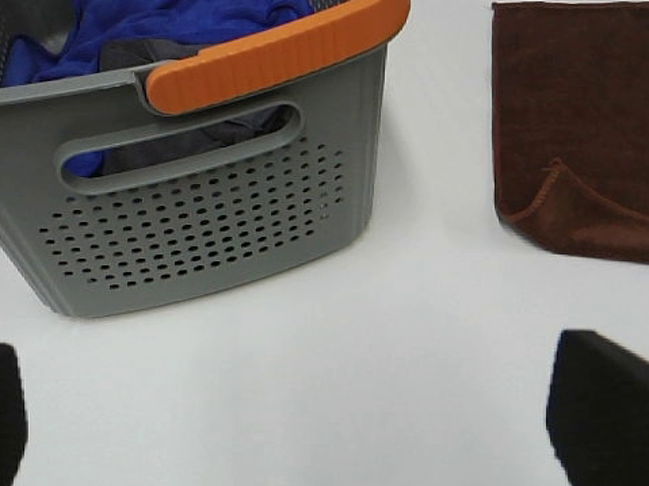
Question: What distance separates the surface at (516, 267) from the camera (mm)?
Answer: 441 mm

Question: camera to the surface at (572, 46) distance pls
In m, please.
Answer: 0.578 m

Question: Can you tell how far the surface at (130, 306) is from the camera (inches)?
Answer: 16.3 in

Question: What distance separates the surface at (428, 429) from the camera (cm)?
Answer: 37.6 cm

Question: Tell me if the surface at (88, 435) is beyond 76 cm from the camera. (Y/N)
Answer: N

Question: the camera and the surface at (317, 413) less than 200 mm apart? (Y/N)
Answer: N

